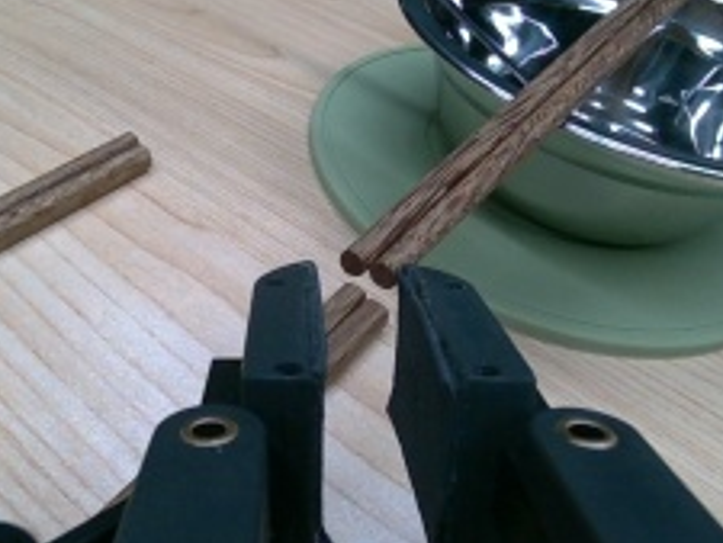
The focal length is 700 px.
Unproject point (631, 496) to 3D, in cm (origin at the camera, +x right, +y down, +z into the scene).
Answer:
(2.3, 2.0, 6.2)

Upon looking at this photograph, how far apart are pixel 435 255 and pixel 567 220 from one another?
0.123 feet

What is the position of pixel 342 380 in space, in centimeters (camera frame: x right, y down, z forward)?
(-0.5, 2.5, 16.0)

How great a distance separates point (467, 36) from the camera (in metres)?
0.216

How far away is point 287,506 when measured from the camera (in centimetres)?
7.6

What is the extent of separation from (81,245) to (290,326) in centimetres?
11.0

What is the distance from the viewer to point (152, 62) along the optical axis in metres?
0.245

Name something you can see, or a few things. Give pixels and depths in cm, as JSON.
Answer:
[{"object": "bowl", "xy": [602, 184], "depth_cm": 18.0}]

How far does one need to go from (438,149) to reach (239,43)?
9.3 centimetres

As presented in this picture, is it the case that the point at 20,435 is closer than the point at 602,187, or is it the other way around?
the point at 20,435

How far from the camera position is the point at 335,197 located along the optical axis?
20.5cm

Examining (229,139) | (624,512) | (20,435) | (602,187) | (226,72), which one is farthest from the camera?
(226,72)

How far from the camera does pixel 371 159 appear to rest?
0.220m

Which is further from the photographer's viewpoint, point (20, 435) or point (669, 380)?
point (669, 380)

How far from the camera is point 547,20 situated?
0.253 meters

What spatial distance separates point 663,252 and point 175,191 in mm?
144

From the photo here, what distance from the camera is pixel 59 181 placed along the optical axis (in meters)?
0.181

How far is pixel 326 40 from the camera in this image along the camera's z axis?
28.4 centimetres
